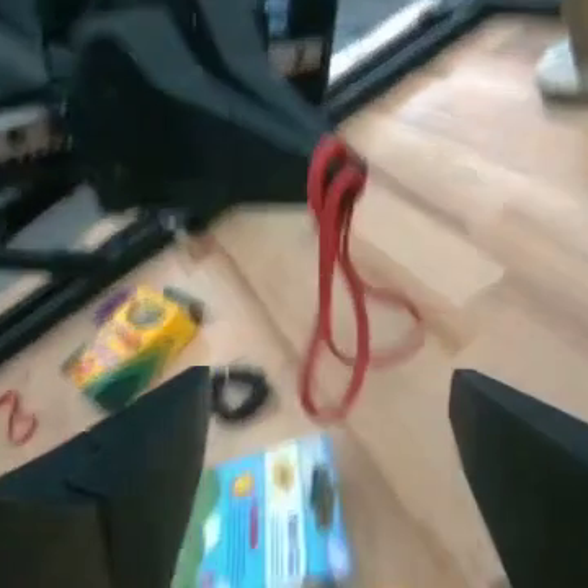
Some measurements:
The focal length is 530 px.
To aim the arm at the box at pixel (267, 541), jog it 0.021 metres left and 0.134 metres down.
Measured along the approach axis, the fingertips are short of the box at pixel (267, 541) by 0.091 metres.
